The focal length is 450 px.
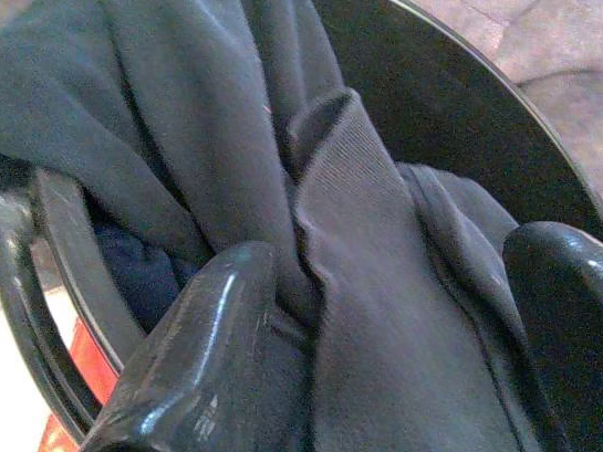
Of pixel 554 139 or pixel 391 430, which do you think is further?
pixel 554 139

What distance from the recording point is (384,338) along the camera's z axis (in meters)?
0.125

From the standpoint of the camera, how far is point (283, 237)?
5.32 inches

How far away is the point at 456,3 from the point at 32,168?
0.878 metres

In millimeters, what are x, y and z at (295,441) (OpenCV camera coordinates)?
(-1, 51, 104)

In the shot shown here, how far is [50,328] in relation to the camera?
10.4 cm

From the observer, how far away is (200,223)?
139mm

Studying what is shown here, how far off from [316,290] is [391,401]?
3.7cm

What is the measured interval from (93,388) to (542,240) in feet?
0.336

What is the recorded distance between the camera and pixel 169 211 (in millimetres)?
140

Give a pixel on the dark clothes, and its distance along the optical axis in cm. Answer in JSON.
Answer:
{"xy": [382, 339], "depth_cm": 12.5}

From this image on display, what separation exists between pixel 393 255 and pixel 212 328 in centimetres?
10.8

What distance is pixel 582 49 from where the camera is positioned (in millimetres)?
891

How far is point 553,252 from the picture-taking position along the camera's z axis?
0.267ft

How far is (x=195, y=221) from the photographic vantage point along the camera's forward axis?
143 mm

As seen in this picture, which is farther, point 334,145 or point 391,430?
point 334,145

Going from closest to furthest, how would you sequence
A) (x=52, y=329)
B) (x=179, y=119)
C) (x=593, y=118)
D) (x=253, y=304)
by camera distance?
(x=253, y=304) → (x=52, y=329) → (x=179, y=119) → (x=593, y=118)

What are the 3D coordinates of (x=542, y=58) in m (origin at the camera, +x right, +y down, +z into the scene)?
(0.485, -0.339, 0.891)
